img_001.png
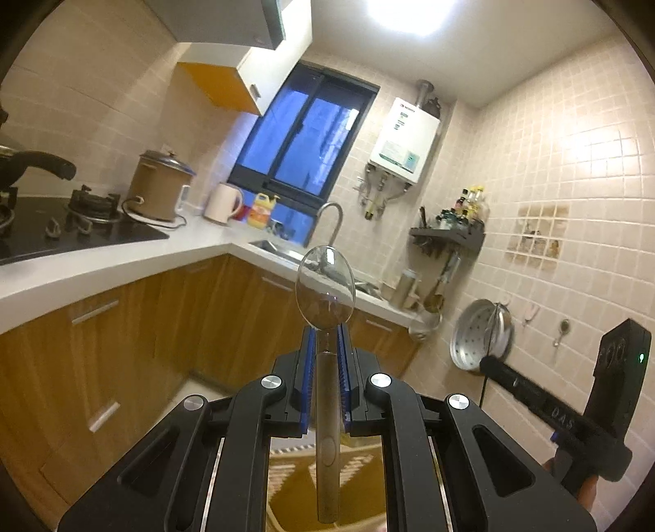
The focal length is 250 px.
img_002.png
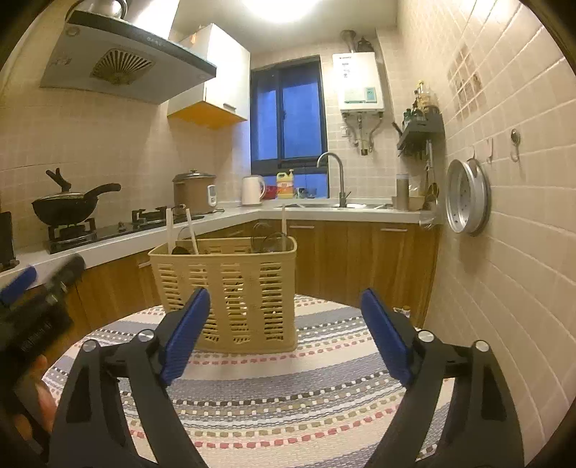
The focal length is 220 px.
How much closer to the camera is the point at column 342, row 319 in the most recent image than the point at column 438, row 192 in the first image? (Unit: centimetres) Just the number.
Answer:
111.2
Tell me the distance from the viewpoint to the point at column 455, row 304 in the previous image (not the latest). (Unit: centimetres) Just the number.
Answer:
104.1
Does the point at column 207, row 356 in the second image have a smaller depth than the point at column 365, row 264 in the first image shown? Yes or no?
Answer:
yes
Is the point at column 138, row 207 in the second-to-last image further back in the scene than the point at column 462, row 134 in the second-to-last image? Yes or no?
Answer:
no
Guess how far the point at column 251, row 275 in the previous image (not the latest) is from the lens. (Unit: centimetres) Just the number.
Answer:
107.8
